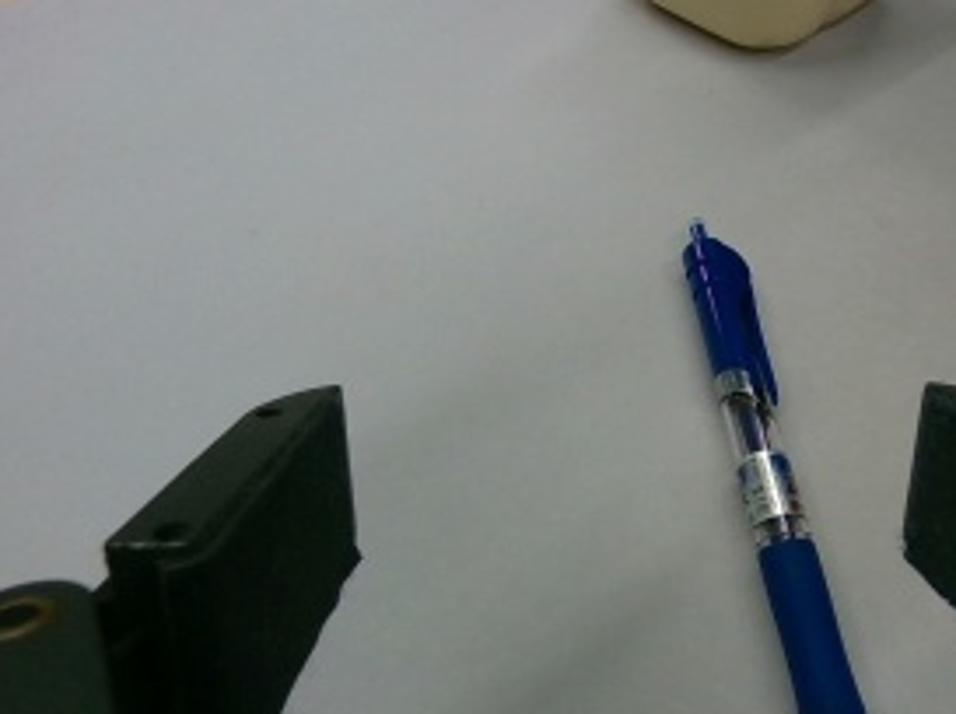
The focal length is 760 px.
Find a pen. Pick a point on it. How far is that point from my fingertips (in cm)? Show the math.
Where the fingertips would meet: pixel (635, 425), depth ≈ 11.4 cm
Pen: pixel (831, 708), depth ≈ 13.5 cm
Forward = object depth - fingertip depth = 13.5 - 11.4 = 2.1 cm
Right of the fingertips ≈ 3.7 cm
Down from the fingertips ≈ 5.2 cm
Straight-line distance = sqrt(forward^2 + right^2 + down^2) = sqrt(2.1^2 + 3.7^2 + 5.2^2) = 6.7 cm
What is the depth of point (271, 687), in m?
0.076
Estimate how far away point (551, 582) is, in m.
0.161
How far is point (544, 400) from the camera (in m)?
0.188
